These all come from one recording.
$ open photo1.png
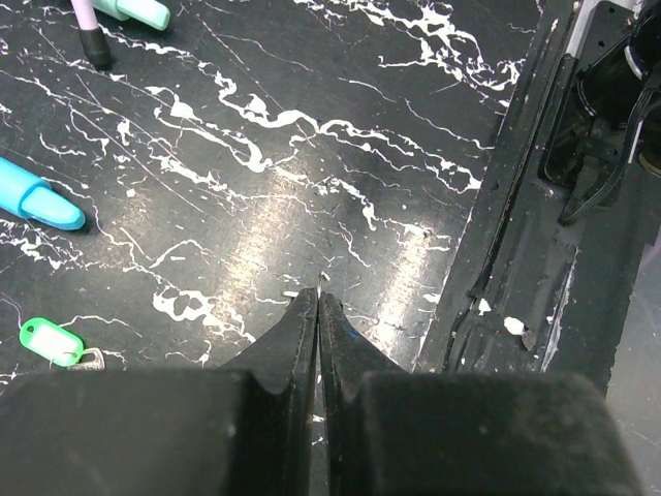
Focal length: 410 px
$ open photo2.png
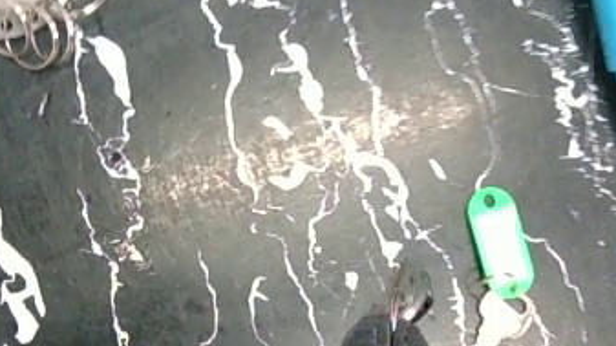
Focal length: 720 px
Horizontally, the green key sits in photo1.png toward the left.
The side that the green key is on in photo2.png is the right.
